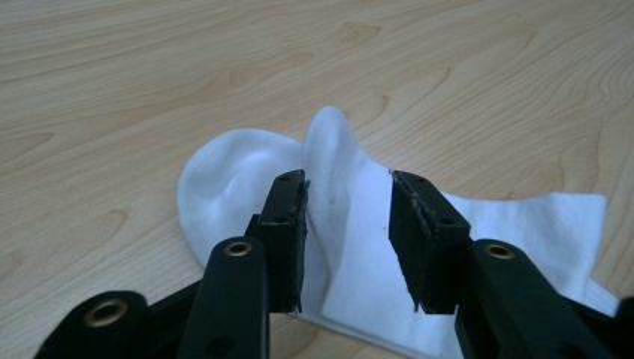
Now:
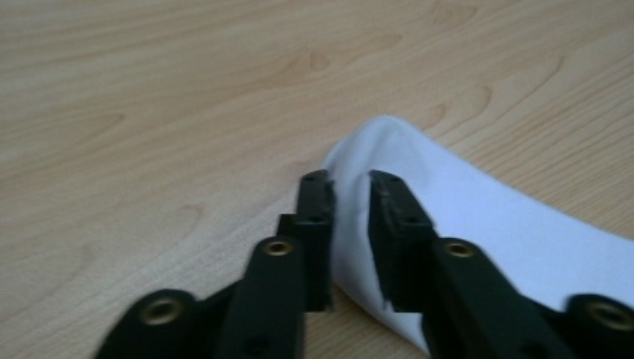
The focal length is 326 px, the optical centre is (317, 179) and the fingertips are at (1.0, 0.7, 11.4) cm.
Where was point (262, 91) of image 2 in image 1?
[184, 108]
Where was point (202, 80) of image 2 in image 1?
[129, 99]
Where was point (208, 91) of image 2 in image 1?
[134, 109]
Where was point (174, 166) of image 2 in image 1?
[100, 177]
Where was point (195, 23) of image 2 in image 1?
[122, 47]
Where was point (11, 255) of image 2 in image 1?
out of view
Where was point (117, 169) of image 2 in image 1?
[45, 182]
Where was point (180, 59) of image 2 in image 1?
[107, 81]
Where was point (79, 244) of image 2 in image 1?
[7, 251]
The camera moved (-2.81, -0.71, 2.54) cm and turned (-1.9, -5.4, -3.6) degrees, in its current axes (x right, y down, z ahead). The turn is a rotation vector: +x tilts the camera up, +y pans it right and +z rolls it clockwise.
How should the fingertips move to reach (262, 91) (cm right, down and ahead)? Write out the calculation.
Match in image 1: (184, 108)
Lens distortion: small
Without the rotation = (184, 108) rotated by (1.9, 5.4, 3.6) degrees = (223, 92)
Parallax in x = 223 - 262 = -39 px
Pixels from centre = 223 - 317 = -94 px
Depth = (focal length · move right - pixels from centre · move ahead) / parallax = (326 · (-2.81) - (-94) · 2.54) / (-39) = (-916.06 - (-238.76)) / (-39) = -677.3 / (-39) = 17.4 cm
Right of the camera = (x - centre x) · depth / focal length = (262 - 317) · 17.4 / 326 = -2.9 cm
Down from the camera = (y - centre y) · depth / focal length = (91 - 179) · 17.4 / 326 = -4.7 cm
Offset = (right, down, depth) - fingertips = (-2.9, -4.7, 17.4) - (1.0, 0.7, 11.4) = (-3.9, -5.4, 6.0) cm
Between the fingers? no
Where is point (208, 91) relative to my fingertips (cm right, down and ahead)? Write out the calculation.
Match in image 1: (134, 109)
Lens distortion: small
Without the rotation = (134, 109) rotated by (1.9, 5.4, 3.6) degrees = (176, 91)
Parallax in x = 176 - 208 = -32 px
Pixels from centre = 176 - 317 = -141 px
Depth = (focal length · move right - pixels from centre · move ahead) / parallax = (326 · (-2.81) - (-141) · 2.54) / (-32) = (-916.06 - (-358.14)) / (-32) = -557.92 / (-32) = 17.4 cm
Right of the camera = (x - centre x) · depth / focal length = (208 - 317) · 17.4 / 326 = -5.8 cm
Down from the camera = (y - centre y) · depth / focal length = (91 - 179) · 17.4 / 326 = -4.7 cm
Offset = (right, down, depth) - fingertips = (-5.8, -4.7, 17.4) - (1.0, 0.7, 11.4) = (-6.8, -5.4, 6.0) cm
Between the fingers? no
